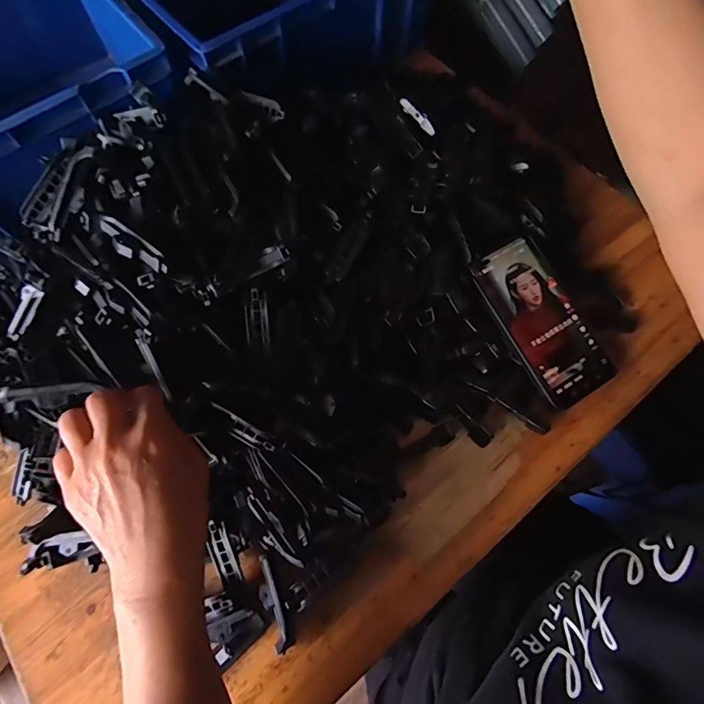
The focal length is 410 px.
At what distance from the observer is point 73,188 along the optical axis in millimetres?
308

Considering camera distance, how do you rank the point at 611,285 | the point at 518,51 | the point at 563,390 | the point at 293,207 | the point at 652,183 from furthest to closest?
the point at 518,51 → the point at 611,285 → the point at 563,390 → the point at 293,207 → the point at 652,183

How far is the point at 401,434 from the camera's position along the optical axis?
1.248 feet

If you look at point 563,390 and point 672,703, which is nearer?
point 672,703

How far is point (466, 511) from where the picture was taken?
0.36 metres

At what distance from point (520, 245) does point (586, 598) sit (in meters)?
0.30

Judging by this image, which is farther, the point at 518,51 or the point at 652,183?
the point at 518,51

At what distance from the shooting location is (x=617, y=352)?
40.8 centimetres

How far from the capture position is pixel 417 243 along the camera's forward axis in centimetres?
36.8

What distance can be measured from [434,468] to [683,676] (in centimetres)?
21.1

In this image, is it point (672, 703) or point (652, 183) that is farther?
point (652, 183)

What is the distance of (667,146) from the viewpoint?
10.11 inches

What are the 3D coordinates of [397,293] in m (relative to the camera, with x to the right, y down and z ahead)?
(0.042, -0.053, 0.371)

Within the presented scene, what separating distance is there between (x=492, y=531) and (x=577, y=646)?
0.12m

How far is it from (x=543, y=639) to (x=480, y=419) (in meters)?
0.17

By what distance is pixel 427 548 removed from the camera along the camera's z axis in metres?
0.34

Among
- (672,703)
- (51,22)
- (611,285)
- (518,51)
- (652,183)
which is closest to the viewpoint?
(672,703)

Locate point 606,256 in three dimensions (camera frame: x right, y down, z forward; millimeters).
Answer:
(292, -109, 468)

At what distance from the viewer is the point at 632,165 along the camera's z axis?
28.1 cm

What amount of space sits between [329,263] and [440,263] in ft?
0.33

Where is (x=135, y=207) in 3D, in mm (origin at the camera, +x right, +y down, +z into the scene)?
(-164, -110, 310)

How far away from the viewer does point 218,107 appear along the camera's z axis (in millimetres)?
358

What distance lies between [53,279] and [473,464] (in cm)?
38.1
